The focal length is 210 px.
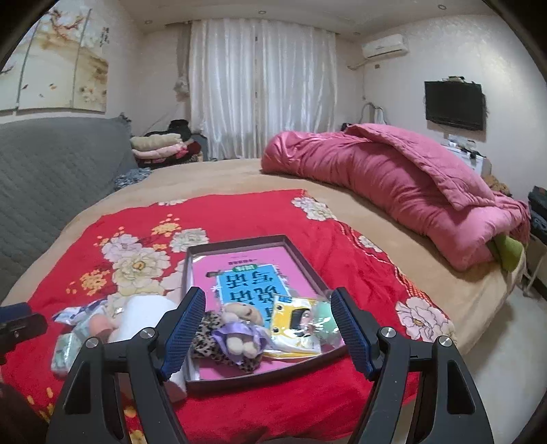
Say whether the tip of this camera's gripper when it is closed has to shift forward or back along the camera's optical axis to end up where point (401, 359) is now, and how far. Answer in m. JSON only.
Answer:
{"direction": "back", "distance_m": 0.073}

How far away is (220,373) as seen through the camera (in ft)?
0.703

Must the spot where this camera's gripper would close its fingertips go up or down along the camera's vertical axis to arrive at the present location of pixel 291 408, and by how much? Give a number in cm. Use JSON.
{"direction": "down", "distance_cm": 15.1}

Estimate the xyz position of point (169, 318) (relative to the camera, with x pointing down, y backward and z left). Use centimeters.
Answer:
(4.0, -8.5, 4.7)

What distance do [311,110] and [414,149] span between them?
107.69 inches

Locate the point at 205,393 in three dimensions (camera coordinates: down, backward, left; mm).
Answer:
(189, -188, 76)

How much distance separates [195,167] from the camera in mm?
1539

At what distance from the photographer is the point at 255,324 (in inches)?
9.94

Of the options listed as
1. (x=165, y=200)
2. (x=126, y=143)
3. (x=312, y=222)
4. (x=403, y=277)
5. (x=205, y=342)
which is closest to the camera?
(x=205, y=342)

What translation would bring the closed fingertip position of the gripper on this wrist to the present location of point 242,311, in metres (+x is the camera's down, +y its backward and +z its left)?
(0.063, -0.129, 0.036)

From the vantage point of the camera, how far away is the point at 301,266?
41.4 centimetres

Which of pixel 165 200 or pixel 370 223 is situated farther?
pixel 165 200

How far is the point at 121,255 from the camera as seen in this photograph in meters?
0.461

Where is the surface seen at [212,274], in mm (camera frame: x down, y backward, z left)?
(79, -397, 112)

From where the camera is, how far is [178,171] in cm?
145.0

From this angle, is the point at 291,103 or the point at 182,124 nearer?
the point at 182,124

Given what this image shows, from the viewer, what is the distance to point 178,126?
2.341 meters

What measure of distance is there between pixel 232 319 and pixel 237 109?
9.513ft

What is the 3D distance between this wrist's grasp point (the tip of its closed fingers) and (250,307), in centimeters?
15.6

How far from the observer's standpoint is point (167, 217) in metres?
0.644

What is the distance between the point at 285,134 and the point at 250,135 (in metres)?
1.754

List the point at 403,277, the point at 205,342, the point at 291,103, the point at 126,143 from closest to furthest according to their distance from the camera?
the point at 205,342 < the point at 403,277 < the point at 126,143 < the point at 291,103

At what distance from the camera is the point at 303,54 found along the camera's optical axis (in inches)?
88.86

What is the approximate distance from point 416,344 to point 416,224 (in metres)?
0.580

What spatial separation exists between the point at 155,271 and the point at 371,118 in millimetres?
3682

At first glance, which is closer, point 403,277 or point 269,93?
point 403,277

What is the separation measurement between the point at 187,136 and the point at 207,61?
1.148 m
